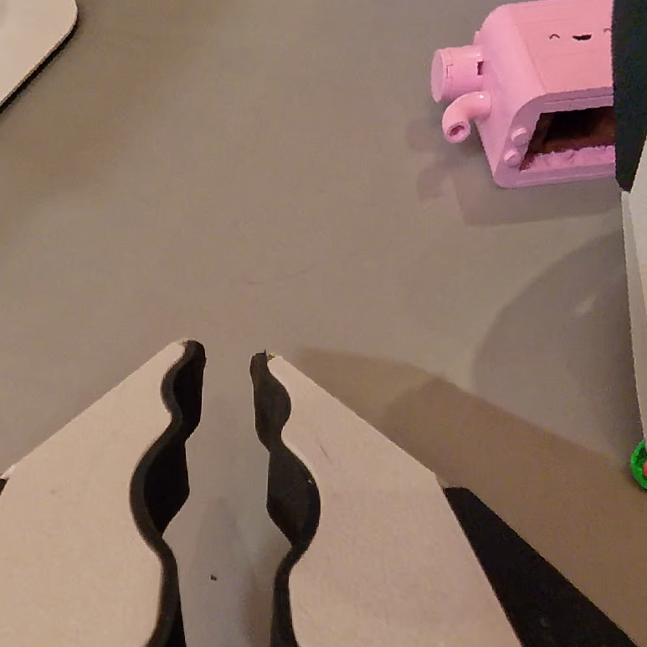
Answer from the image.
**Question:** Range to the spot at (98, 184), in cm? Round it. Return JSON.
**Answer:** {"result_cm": 24}

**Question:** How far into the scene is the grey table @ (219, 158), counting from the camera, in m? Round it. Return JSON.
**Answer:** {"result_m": 0.25}

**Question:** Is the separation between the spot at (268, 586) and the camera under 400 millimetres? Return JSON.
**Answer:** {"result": true}

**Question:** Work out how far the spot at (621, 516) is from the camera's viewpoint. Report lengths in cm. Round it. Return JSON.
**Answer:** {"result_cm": 18}

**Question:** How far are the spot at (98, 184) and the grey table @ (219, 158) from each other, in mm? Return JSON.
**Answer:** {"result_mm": 44}

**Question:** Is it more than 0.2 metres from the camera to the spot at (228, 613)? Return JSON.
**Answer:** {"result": false}

